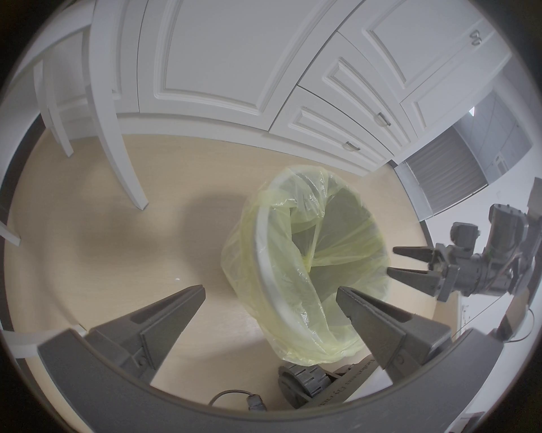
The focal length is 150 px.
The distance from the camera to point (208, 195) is 366mm.
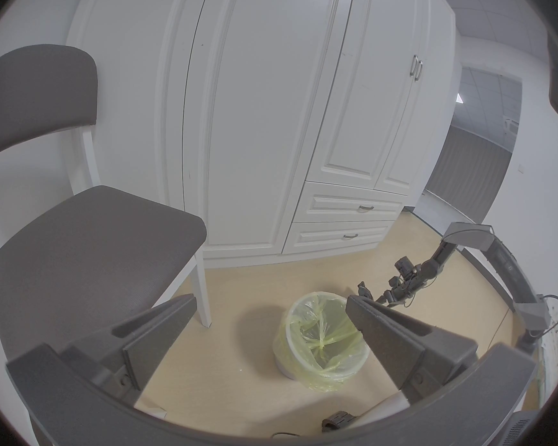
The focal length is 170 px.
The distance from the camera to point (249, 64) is 307mm.
